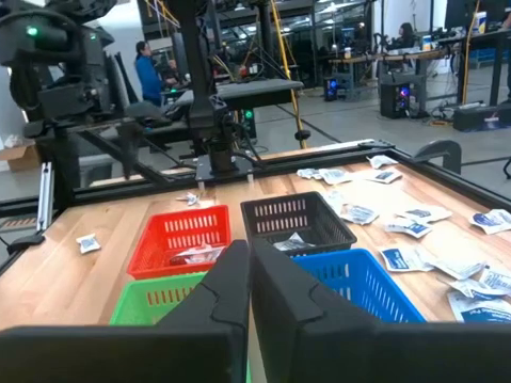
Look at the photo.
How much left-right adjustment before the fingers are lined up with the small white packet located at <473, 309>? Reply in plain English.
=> Lining my fingers up with the small white packet located at <473, 309> takes a sideways move of 22.0 cm right.
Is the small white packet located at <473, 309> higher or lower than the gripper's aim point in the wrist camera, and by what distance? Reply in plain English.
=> Aligning the fingers with the small white packet located at <473, 309>, as seen in the wrist camera, takes a vertical move of 15.3 cm down.
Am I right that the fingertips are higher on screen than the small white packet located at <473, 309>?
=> Yes.
